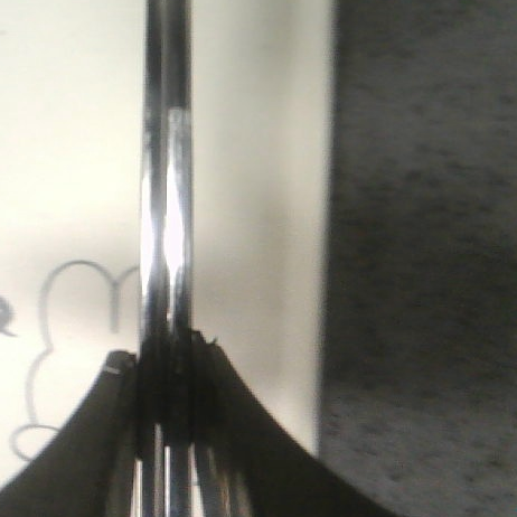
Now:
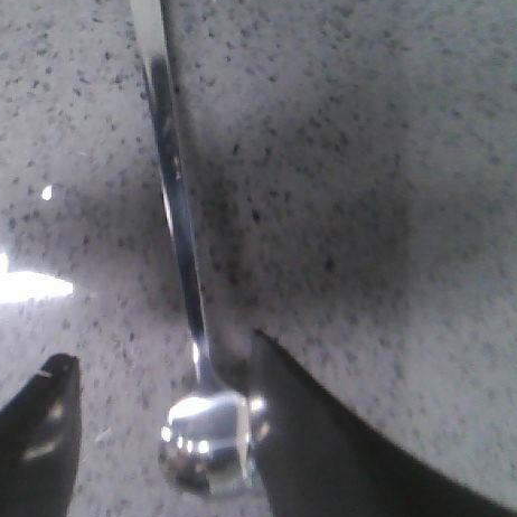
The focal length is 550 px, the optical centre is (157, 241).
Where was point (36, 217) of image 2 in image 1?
out of view
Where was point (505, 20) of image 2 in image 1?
out of view
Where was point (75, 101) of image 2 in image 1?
out of view
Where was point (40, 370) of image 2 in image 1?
on the gripper
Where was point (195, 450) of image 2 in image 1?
out of view
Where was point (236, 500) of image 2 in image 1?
out of view
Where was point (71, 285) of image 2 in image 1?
out of view
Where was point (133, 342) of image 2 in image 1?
out of view
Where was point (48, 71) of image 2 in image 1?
out of view
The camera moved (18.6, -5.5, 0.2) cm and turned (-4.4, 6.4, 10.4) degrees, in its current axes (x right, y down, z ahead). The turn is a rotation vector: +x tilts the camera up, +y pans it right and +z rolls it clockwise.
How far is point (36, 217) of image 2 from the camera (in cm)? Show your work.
In image 1: out of view, so can't triangulate
Estimated depth: about 16.4 cm
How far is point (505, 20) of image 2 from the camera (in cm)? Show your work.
In image 1: out of view, so can't triangulate
Estimated depth: about 15.5 cm
